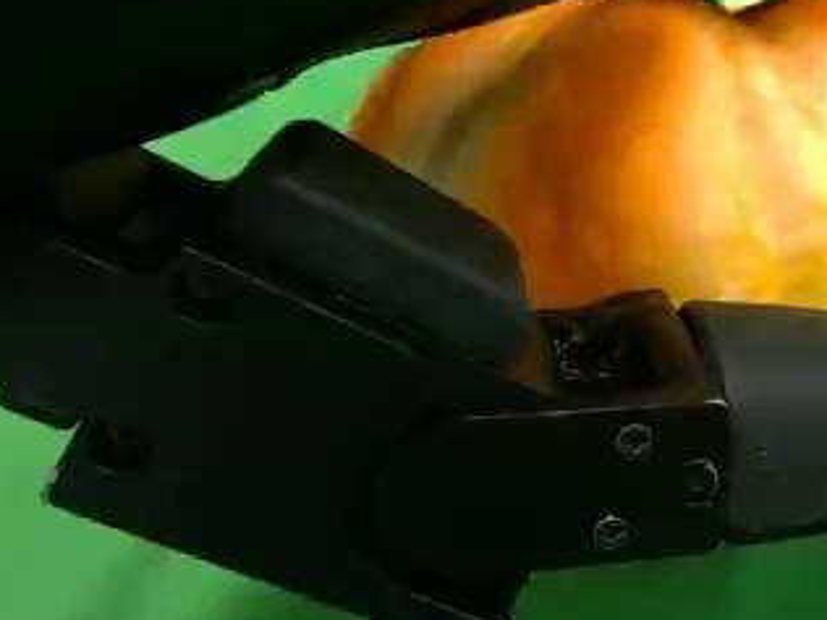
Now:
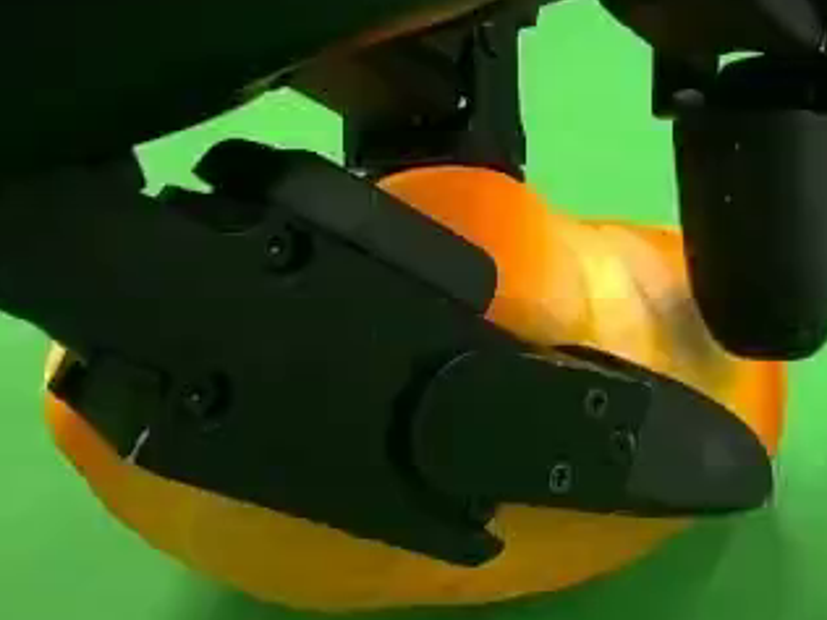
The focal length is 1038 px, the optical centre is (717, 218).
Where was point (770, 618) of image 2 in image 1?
hidden
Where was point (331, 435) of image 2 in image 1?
on the gripper
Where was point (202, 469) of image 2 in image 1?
on the gripper
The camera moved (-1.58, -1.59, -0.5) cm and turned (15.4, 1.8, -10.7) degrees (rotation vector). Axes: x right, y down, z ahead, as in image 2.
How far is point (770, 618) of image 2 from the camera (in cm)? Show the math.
Same point in image 1: hidden, so can't triangulate
Estimated depth ~ 16.2 cm
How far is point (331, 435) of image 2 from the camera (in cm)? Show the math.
Same point in image 1: it moves with the camera, so can't triangulate
Estimated depth ~ 8.8 cm
